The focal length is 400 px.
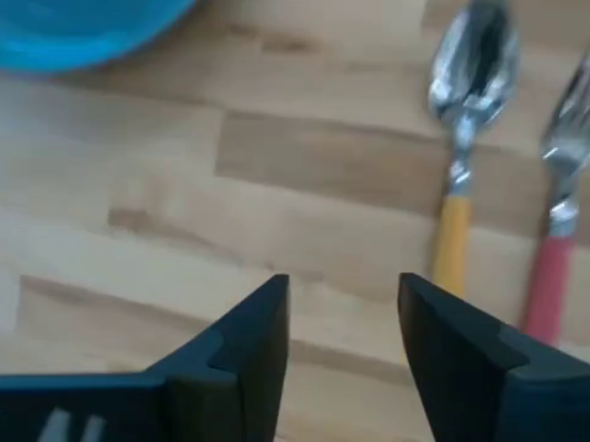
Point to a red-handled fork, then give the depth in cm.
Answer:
(559, 195), 21.0 cm

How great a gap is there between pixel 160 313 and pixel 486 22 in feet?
0.82

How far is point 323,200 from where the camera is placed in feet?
0.75

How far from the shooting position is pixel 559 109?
0.21 m

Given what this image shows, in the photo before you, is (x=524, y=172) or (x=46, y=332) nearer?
(x=524, y=172)

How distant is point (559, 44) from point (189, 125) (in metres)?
0.21

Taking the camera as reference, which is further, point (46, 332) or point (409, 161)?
point (46, 332)

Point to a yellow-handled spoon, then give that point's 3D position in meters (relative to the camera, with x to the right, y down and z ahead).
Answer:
(460, 146), at (0.090, -0.041, 0.214)

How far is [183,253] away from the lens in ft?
0.81

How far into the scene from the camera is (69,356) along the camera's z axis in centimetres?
26.5

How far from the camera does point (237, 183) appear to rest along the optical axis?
0.24 m

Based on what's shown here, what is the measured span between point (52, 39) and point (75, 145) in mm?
60

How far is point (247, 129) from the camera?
23.3cm

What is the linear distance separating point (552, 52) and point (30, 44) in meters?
0.28

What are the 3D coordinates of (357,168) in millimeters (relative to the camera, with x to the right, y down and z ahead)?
(35, -30, 225)

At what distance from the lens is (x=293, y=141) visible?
230 mm

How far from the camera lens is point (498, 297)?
220mm

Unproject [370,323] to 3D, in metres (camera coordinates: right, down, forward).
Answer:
(0.044, 0.060, 0.231)

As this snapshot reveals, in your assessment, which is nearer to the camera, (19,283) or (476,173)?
(476,173)
